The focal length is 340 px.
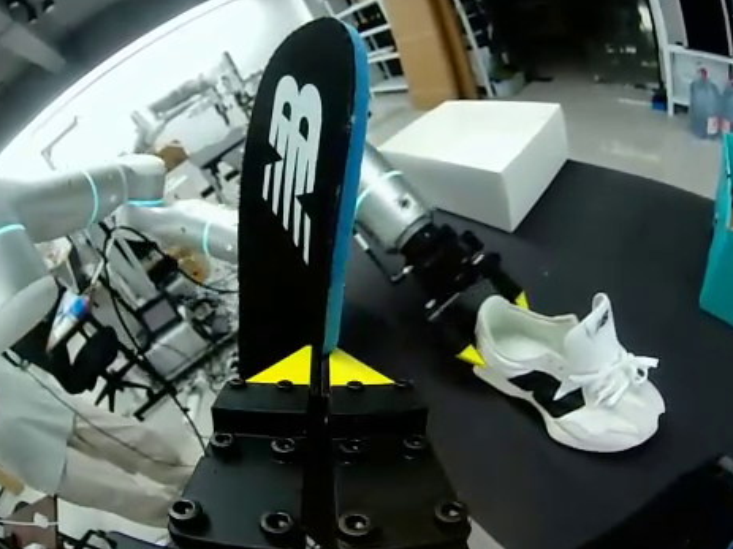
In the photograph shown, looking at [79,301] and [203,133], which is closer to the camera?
[79,301]

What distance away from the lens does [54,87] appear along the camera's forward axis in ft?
7.904

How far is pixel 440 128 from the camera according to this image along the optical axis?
742 mm

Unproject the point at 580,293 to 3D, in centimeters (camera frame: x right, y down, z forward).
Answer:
(34.3, 4.2, 45.9)

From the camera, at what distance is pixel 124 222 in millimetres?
511

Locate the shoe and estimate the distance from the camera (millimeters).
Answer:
(565, 363), 312 millimeters

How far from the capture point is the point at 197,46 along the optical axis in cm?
331.0

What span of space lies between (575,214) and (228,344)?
1.863 metres

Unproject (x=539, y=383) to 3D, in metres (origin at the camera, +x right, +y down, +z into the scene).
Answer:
(0.203, 0.132, 0.341)

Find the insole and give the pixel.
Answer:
(306,189)

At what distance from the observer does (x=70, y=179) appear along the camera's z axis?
329mm

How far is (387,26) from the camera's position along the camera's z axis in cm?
346.3

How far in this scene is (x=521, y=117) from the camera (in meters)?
0.620

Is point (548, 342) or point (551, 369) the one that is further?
point (548, 342)

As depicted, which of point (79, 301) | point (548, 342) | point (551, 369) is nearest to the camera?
point (551, 369)

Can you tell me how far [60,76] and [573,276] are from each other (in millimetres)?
5329

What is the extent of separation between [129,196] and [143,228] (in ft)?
0.235

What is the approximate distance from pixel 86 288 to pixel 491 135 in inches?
85.76

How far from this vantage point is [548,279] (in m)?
0.506
